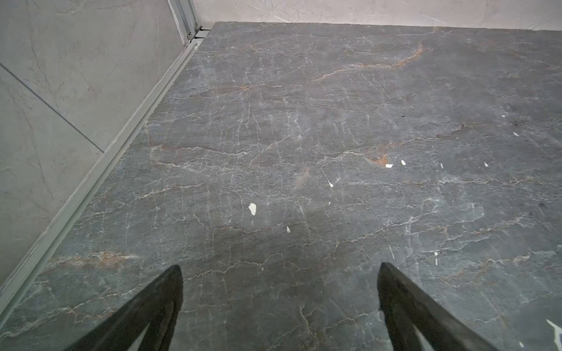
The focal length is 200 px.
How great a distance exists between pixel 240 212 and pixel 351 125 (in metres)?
0.141

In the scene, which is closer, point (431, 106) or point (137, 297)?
point (137, 297)

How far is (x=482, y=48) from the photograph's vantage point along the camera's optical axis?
0.916ft

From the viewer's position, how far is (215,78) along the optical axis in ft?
0.878

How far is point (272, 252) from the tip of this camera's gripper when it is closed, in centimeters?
5.1

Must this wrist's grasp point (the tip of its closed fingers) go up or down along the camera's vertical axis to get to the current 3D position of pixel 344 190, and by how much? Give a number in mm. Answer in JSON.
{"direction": "up", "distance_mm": 34}

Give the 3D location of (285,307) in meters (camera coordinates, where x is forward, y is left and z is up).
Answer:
(0.126, -0.003, -0.083)

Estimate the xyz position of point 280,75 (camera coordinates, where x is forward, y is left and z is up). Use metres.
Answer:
(0.265, 0.000, 0.118)

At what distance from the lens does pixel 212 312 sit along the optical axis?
0.415 feet

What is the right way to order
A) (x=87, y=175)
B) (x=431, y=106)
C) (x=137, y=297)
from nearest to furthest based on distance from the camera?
(x=137, y=297), (x=431, y=106), (x=87, y=175)

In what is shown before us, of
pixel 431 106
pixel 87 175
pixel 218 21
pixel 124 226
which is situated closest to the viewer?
pixel 124 226

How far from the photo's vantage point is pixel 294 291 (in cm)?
13.1

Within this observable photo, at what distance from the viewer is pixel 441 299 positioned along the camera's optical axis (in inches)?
4.90

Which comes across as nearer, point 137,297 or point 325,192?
point 137,297

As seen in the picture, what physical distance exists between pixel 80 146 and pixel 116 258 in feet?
0.580

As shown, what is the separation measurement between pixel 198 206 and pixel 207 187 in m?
0.017

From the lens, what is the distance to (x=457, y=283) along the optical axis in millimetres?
129

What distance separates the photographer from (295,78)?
259 mm

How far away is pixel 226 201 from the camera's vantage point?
0.552 ft

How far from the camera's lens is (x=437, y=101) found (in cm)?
22.4

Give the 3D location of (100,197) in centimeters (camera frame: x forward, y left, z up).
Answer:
(17.6, 16.1, -2.4)

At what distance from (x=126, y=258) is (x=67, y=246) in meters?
0.052

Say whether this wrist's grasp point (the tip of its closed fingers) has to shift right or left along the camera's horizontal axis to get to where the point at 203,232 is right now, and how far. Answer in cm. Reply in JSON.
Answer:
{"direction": "left", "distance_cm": 6.0}

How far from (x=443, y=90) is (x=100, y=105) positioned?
0.433 m

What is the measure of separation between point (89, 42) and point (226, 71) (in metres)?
0.164

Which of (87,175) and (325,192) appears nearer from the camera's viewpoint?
(325,192)

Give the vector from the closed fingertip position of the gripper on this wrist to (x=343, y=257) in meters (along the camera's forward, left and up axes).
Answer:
(0.046, -0.045, -0.008)
